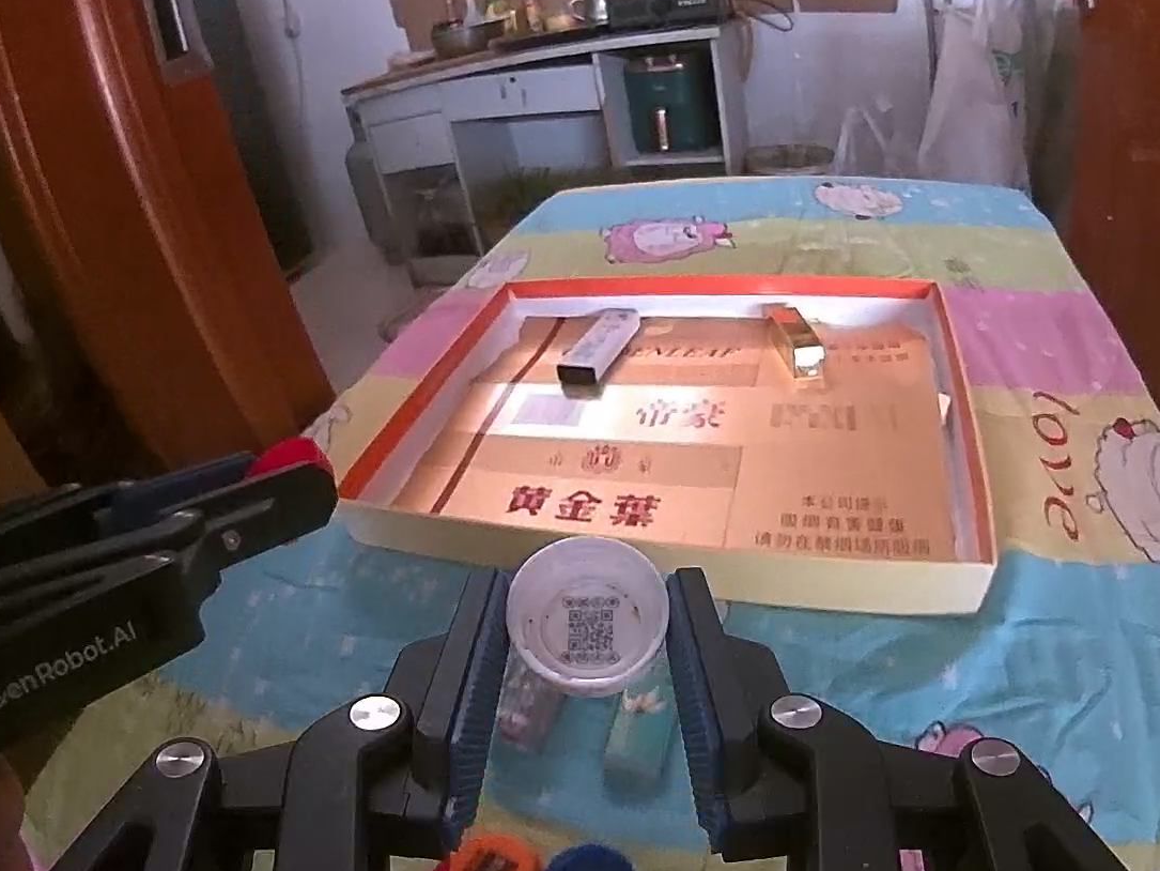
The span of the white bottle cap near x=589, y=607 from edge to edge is 1.1 inches.
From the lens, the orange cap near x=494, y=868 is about 6.9 inches away.
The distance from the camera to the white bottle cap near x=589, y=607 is 4.5 inches.
